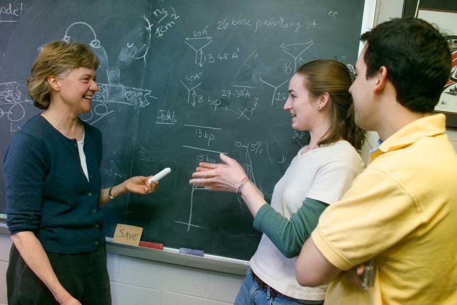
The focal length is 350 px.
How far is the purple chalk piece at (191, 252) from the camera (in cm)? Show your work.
Edge pixels: (179, 250), (204, 253)
True size ≈ 13.4 cm
Size in the image = √((204 − 179)² + (253 − 250)²) = 25 px
Depth = focal length × true size / size in the image = 350 × 13.4 / 25 = 187.6 cm
